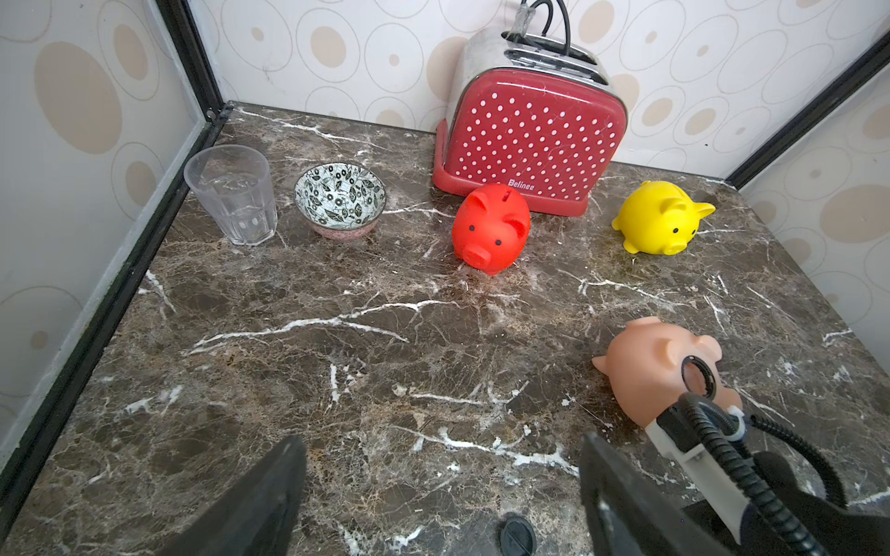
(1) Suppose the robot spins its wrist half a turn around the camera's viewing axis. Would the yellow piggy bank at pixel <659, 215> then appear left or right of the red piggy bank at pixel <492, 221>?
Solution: left
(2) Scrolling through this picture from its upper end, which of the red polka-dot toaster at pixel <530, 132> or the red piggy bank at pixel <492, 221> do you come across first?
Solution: the red polka-dot toaster
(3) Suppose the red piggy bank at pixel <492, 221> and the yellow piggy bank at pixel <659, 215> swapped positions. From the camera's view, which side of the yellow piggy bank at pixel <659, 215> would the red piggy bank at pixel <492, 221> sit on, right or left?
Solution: right
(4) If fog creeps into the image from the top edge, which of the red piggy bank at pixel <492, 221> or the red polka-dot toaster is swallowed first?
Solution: the red polka-dot toaster
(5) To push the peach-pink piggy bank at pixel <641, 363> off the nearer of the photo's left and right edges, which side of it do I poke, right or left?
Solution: left
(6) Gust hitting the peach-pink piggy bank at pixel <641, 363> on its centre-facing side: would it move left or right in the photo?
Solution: right
